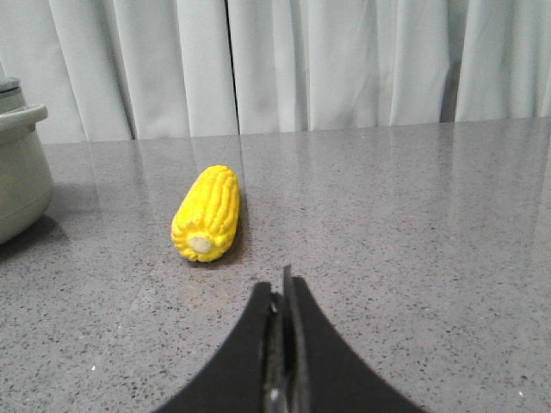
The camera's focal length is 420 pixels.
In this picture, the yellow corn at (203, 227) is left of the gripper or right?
left
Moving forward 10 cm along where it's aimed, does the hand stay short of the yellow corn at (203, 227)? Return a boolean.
true
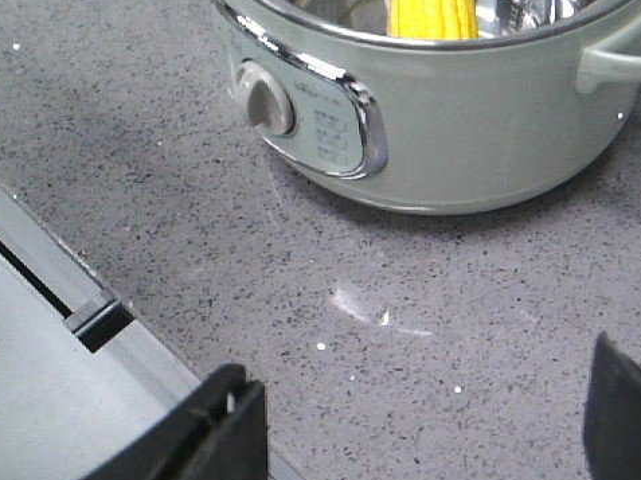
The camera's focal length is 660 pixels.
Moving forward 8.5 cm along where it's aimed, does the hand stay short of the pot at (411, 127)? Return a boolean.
true
